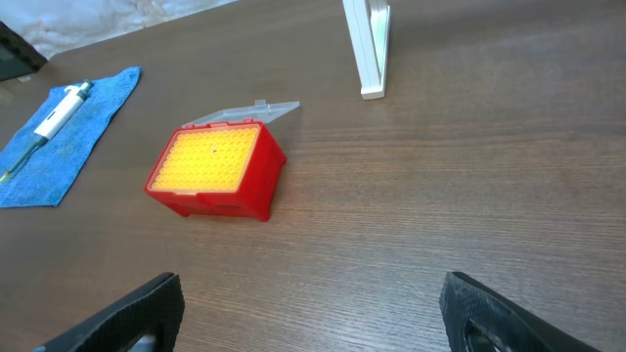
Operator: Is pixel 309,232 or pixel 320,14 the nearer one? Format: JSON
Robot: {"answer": "pixel 309,232"}
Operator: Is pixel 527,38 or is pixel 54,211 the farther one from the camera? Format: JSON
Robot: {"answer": "pixel 54,211"}
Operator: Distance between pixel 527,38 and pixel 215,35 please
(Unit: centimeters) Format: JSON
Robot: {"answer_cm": 51.3}
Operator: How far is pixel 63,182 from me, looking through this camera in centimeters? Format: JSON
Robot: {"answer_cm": 51.7}
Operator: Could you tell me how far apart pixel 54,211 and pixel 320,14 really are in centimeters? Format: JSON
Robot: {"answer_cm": 51.8}
